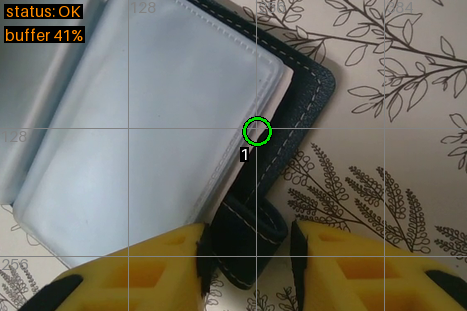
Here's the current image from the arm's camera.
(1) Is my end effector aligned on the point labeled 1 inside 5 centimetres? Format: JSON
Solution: {"estimate": true}
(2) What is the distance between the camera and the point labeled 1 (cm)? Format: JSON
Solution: {"estimate_cm": 8.6}
